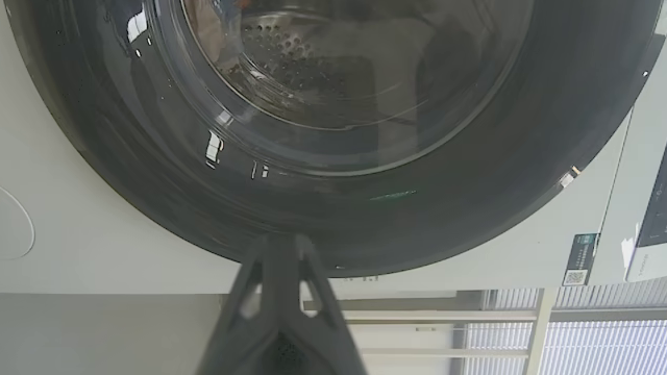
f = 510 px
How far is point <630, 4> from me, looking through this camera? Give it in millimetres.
359 millimetres
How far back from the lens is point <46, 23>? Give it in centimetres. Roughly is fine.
37 centimetres
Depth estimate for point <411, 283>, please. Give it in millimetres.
543 millimetres
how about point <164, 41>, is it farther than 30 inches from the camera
no
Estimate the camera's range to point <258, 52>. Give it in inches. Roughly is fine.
17 inches
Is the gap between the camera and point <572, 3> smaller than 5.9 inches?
no
